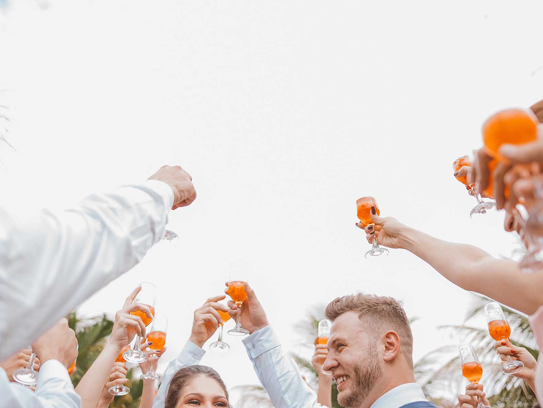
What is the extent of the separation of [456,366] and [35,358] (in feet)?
59.5

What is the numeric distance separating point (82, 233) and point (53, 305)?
240 millimetres

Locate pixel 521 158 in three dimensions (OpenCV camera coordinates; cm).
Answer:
(62, -11, 142)

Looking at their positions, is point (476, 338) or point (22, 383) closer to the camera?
point (22, 383)

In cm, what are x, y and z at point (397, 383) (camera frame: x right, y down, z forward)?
(91, 130, 411)

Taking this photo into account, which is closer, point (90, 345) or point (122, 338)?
point (122, 338)

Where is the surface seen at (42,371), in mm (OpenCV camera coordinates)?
(-974, 710, 2382)

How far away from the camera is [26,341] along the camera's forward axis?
1.58 meters

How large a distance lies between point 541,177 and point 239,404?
2253 centimetres

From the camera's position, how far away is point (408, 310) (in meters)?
20.2

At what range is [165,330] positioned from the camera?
17.1 feet

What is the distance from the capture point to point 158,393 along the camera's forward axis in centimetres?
498

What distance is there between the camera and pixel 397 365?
165 inches

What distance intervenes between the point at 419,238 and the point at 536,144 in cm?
211

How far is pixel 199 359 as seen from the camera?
5142mm

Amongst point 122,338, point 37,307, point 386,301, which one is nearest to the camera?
point 37,307

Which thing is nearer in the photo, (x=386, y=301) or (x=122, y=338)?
(x=122, y=338)

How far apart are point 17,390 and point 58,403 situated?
0.19 metres

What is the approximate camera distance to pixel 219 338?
5.41 meters

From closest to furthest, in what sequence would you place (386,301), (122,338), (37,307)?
(37,307), (122,338), (386,301)

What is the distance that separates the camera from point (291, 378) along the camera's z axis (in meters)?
4.67

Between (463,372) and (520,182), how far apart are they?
377 cm

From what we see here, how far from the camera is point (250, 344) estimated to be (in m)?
4.81
